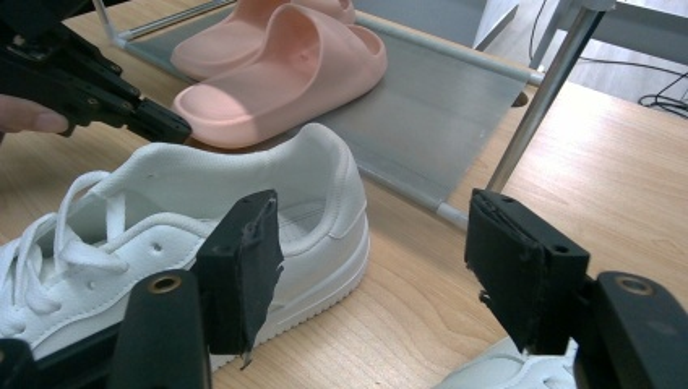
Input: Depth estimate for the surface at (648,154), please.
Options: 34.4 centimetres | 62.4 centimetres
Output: 34.4 centimetres
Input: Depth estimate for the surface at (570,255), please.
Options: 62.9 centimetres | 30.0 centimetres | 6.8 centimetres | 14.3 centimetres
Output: 6.8 centimetres
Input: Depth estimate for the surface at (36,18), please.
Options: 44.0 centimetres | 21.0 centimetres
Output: 21.0 centimetres
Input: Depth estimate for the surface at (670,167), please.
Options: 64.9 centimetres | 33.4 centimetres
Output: 33.4 centimetres
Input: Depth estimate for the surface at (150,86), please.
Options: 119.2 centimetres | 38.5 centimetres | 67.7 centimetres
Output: 38.5 centimetres
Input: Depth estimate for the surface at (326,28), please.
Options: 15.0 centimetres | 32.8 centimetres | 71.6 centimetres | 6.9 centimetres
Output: 32.8 centimetres
